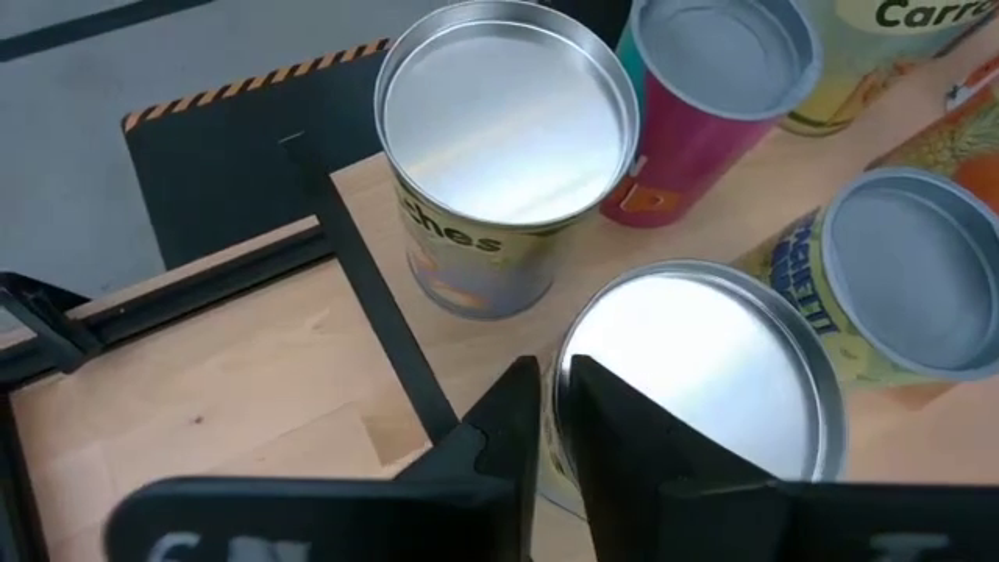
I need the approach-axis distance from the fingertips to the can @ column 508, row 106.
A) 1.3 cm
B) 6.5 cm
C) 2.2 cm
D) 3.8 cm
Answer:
D
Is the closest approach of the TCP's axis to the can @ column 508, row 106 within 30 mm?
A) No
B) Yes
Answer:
A
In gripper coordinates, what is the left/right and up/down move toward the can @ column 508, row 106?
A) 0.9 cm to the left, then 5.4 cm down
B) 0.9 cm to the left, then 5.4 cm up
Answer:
B
